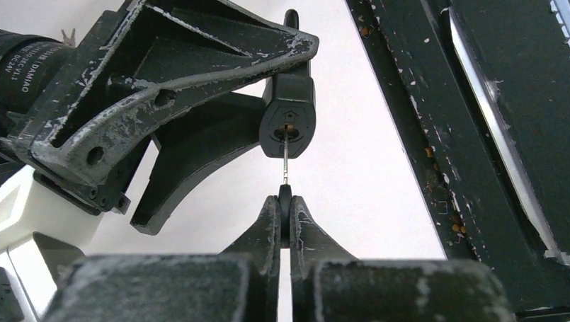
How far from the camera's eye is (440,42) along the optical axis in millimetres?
270

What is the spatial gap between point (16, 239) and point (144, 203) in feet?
0.194

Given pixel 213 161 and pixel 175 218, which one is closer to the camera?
pixel 213 161

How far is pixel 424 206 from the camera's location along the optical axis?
0.295 metres

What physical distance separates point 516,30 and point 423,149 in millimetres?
122

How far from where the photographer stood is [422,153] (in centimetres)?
29.7

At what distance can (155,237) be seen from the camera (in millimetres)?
471

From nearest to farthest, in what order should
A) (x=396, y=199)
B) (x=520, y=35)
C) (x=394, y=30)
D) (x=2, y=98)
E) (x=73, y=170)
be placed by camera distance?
(x=73, y=170), (x=2, y=98), (x=520, y=35), (x=394, y=30), (x=396, y=199)

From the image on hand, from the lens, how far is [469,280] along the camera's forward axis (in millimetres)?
32

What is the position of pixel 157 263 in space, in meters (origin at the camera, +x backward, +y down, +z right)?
(-0.034, 0.011, -0.014)

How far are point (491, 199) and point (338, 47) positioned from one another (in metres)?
0.205

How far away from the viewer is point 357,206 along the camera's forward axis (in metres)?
0.325

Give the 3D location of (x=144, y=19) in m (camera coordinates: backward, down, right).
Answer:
(-0.130, -0.060, -0.060)

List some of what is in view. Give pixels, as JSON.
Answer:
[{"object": "key", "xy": [285, 161]}]

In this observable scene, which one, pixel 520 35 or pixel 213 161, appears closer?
pixel 213 161

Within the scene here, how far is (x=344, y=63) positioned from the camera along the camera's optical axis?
1.031 ft

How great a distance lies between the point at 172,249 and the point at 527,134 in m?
0.454

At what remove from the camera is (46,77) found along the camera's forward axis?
0.135 metres
